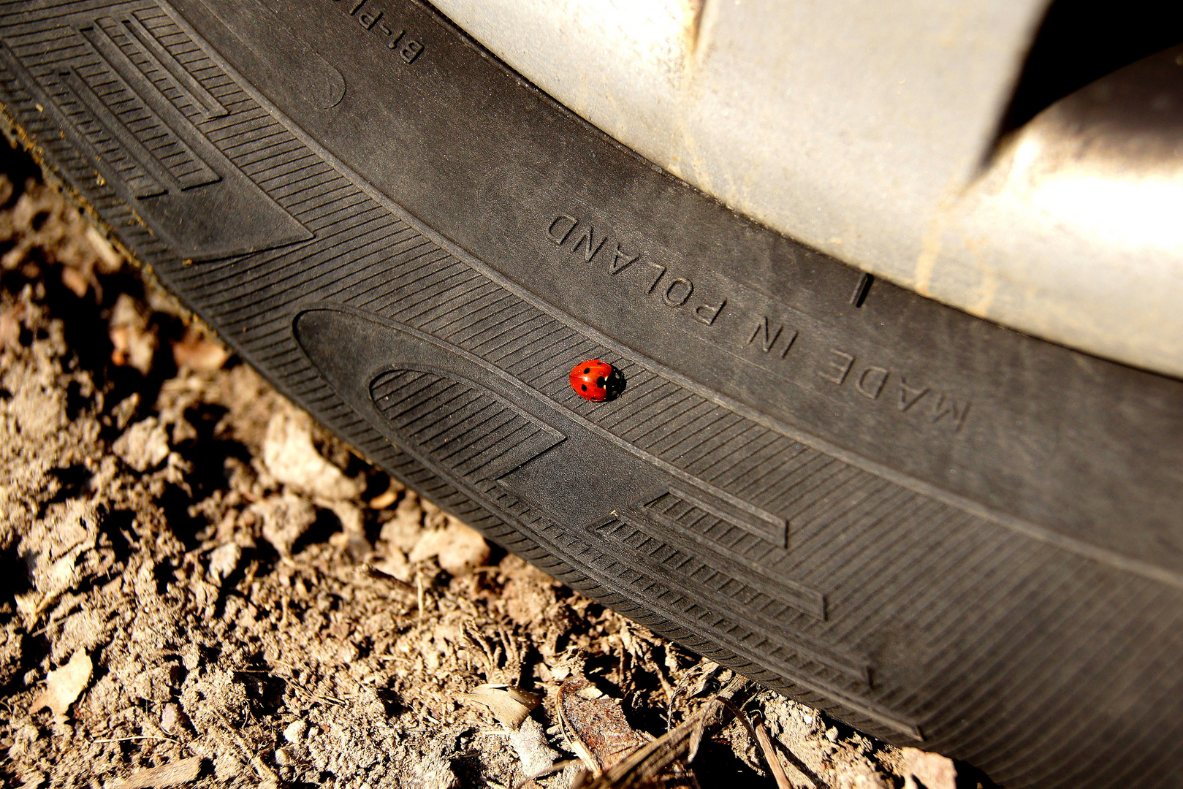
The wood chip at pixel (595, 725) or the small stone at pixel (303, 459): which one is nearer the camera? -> wood chip
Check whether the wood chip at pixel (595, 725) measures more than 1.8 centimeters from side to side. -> no
